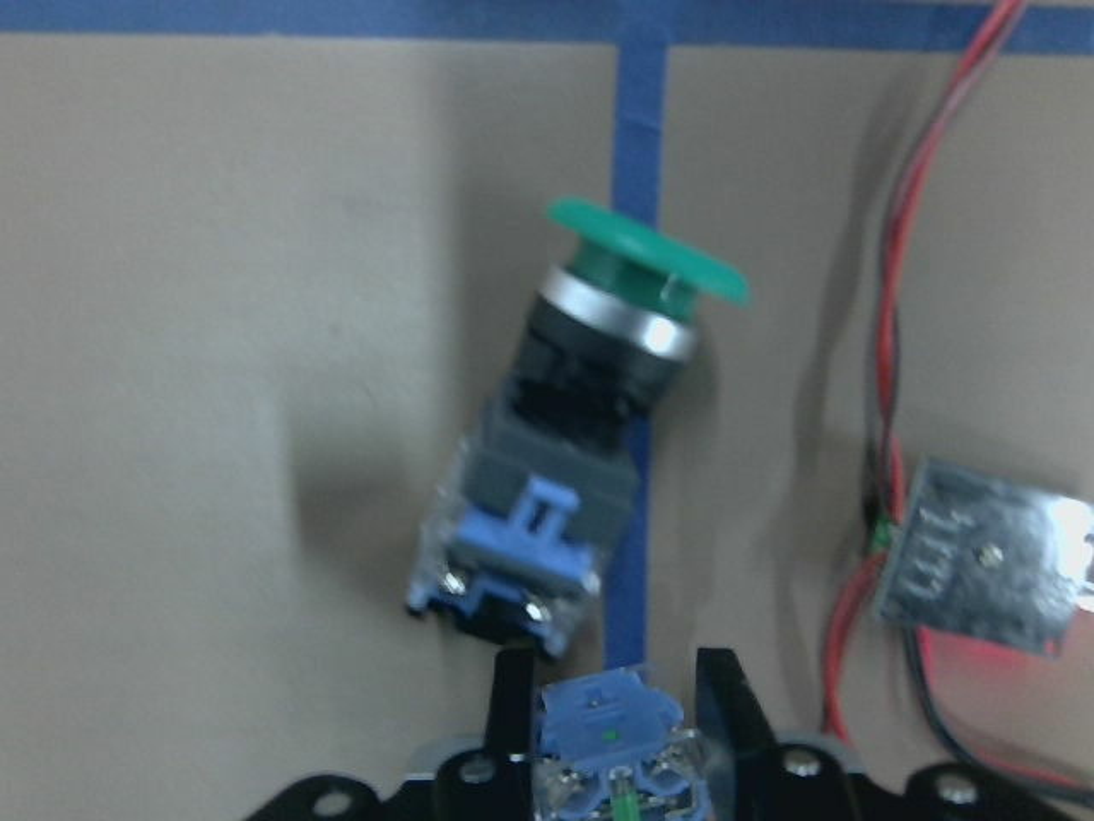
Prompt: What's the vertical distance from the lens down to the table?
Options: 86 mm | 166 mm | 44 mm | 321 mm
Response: 166 mm

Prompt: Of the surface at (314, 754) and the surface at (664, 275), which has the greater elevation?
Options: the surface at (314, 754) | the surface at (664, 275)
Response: the surface at (664, 275)

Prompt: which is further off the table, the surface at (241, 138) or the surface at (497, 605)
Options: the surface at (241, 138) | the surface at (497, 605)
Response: the surface at (497, 605)

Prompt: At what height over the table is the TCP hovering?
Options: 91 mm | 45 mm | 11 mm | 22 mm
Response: 22 mm

